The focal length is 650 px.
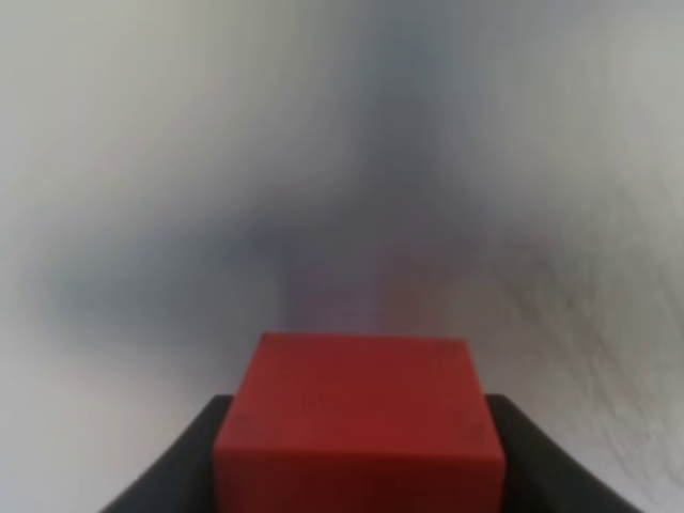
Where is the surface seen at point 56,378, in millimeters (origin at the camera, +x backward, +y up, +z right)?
(-163, -30, -73)

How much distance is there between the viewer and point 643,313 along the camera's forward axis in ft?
0.482

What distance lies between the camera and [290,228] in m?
0.146

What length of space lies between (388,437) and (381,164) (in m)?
0.066

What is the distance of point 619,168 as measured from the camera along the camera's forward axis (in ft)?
0.449

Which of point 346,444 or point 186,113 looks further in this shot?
point 186,113

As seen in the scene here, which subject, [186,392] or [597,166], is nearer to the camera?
[597,166]

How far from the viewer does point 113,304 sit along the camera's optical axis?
0.156m

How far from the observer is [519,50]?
131 mm

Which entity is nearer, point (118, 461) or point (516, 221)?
point (516, 221)

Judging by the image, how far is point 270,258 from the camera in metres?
0.149

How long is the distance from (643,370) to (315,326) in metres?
0.077

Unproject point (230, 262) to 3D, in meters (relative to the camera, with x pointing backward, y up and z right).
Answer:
(-0.150, 0.000, -0.027)

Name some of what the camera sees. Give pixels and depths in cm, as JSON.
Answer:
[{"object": "red cube", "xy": [360, 426], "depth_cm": 9.6}]

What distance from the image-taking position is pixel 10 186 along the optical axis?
148 millimetres

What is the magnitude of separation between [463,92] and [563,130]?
0.88 inches

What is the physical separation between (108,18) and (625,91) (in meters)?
0.106

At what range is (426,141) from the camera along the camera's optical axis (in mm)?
138
